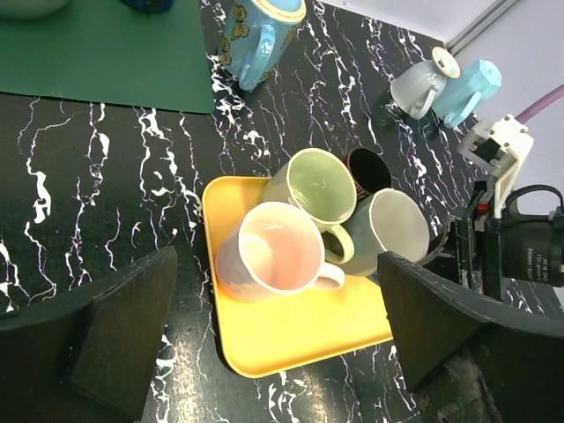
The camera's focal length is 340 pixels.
Prompt: Would the left arm have the shorter reach to the black mug at pixel (368,169), if arms stood at the photo's left and right edges?
Response: No.

Prompt: With x counting up from the image's left edge, would assigning the pink mug at pixel (273,251)'s x to the black mug at pixel (368,169) by mistake give an x that is too small or too large?
Response: Too small.

Prompt: Once the picture is rotated 180 degrees, which would have the larger top-origin y pixel value, the black mug at pixel (368,169) or the pink mug at pixel (273,251)?
Response: The black mug.

